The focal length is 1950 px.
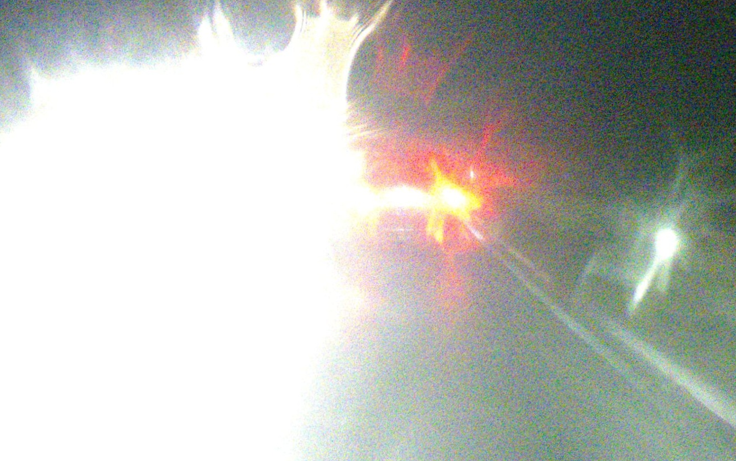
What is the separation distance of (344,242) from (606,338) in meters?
14.8

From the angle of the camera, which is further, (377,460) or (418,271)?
(418,271)

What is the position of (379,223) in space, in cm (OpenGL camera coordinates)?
(18, 11, -3111)

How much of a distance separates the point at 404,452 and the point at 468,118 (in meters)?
21.3

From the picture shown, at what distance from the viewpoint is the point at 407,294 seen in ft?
102

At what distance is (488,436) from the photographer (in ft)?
35.0

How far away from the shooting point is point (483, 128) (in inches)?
1216

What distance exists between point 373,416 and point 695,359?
3.44m

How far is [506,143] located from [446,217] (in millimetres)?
1523

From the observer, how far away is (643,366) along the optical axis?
14554 millimetres

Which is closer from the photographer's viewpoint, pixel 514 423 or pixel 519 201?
pixel 514 423

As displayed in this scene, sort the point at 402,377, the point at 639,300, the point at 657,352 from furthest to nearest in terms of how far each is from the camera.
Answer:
the point at 639,300
the point at 657,352
the point at 402,377

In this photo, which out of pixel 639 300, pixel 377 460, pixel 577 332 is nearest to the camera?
pixel 377 460

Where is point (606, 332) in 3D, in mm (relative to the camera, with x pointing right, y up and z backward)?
(2086, -884, -16991)

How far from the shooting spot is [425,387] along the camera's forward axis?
12698 millimetres

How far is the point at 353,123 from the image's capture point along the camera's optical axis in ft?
101

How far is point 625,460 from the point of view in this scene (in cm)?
989

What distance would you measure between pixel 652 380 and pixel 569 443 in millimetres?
3174

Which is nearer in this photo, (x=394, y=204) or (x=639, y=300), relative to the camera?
(x=639, y=300)

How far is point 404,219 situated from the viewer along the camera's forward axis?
3114 centimetres

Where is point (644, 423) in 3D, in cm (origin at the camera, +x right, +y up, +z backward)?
(154, -107, -1085)

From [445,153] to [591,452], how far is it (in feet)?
69.5

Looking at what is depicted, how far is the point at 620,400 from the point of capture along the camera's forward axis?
1189 centimetres
